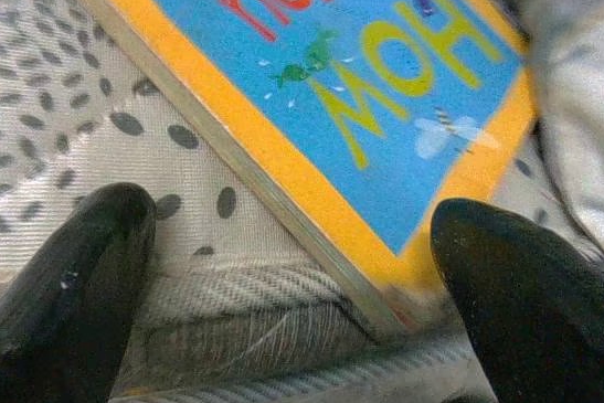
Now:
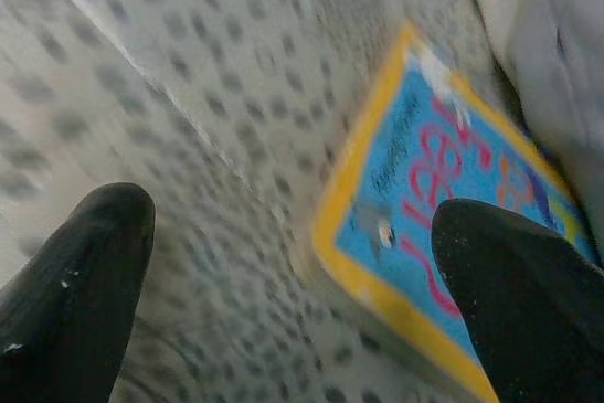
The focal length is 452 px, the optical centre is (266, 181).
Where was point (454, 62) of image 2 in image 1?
out of view
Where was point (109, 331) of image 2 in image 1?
on the gripper
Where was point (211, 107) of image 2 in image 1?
out of view
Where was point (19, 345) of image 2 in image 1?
on the gripper
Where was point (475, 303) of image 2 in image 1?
on the gripper
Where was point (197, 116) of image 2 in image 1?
out of view
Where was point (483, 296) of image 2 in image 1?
on the gripper
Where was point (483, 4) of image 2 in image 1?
out of view
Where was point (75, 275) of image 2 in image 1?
on the gripper
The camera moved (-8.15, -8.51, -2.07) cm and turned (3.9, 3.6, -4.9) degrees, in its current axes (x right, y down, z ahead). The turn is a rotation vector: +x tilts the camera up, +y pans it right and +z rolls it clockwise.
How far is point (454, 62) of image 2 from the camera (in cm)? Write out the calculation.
In image 1: out of view, so can't triangulate
Depth ≈ 23.0 cm
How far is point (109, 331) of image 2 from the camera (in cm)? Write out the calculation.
In image 1: it moves with the camera, so can't triangulate
Depth ≈ 7.6 cm
